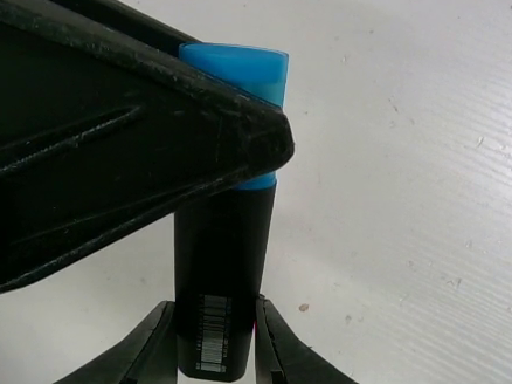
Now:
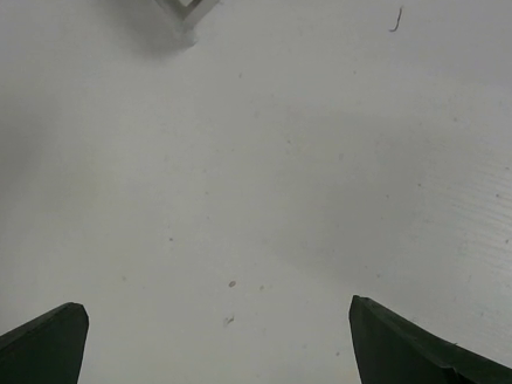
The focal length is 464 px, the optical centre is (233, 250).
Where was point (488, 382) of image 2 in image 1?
on the gripper
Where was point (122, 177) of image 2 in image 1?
hidden
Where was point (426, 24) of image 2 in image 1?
out of view
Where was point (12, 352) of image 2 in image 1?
on the gripper
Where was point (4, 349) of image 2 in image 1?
on the gripper
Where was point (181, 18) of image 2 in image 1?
out of view
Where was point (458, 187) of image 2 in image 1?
out of view
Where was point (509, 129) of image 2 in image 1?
out of view
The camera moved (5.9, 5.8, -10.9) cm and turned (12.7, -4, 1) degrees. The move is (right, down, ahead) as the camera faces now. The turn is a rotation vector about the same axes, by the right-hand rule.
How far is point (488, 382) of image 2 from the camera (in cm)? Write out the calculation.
In image 1: it moves with the camera, so can't triangulate
Depth: about 7.9 cm
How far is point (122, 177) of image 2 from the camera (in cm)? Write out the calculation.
In image 1: hidden, so can't triangulate
Depth: about 42.4 cm
